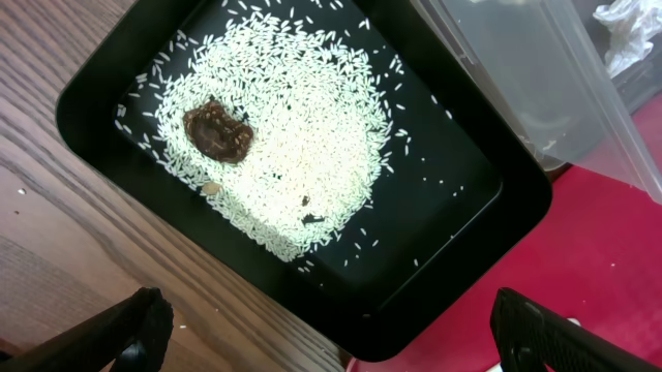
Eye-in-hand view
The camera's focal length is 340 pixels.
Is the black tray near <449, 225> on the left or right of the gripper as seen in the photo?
right
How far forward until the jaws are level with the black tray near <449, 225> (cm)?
15.8 centimeters
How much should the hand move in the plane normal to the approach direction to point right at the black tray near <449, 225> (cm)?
right by 9.5 centimeters, down by 7.4 centimeters
